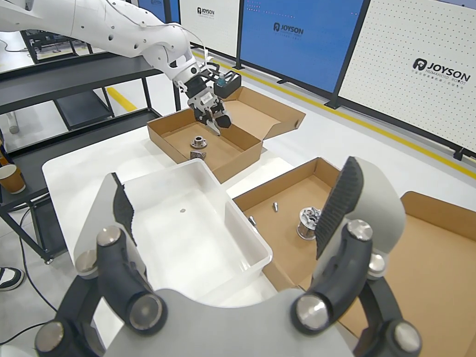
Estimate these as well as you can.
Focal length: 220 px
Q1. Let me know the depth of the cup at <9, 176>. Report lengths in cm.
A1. Depth: 72 cm.

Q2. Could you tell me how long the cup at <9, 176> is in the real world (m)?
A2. My estimate is 0.11 m.

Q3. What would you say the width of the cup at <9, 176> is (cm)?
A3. Around 7 cm across.

